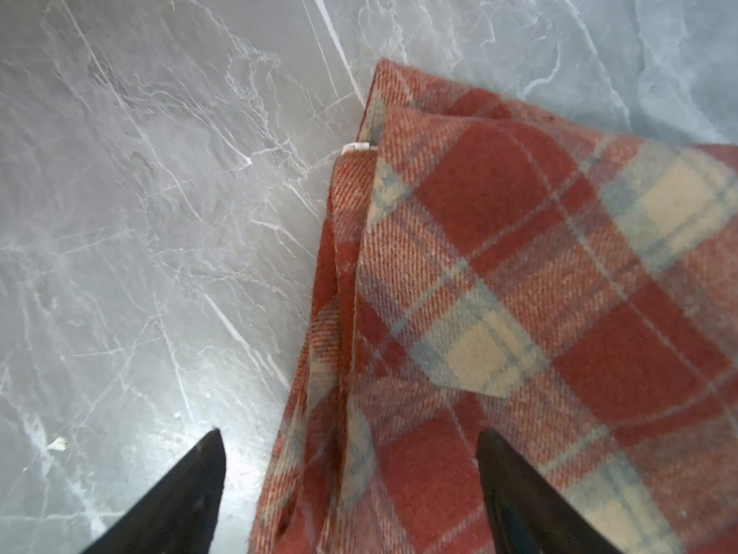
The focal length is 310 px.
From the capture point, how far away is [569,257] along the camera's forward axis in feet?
0.418

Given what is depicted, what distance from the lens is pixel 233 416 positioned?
5.84 inches

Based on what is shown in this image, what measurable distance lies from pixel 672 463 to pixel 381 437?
0.121 m

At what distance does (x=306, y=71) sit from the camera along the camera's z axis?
0.160 meters

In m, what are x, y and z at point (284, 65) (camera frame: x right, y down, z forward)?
(-0.045, -0.104, 0.158)

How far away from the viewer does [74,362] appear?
0.458 feet

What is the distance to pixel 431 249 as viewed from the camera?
0.401 ft

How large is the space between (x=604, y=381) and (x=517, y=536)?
0.269 feet

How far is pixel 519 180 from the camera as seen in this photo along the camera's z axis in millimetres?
117

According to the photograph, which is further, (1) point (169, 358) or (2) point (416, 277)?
(1) point (169, 358)

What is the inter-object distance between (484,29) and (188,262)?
19.8 centimetres

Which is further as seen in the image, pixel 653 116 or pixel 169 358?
pixel 653 116

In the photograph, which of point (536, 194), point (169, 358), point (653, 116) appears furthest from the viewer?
point (653, 116)

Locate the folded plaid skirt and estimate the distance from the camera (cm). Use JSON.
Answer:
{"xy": [541, 288], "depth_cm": 13.0}

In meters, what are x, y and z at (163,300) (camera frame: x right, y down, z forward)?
(-0.100, 0.011, 0.146)

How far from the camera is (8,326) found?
13.6cm

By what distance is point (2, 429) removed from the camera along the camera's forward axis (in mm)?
135

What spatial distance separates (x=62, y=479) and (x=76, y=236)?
0.348 ft
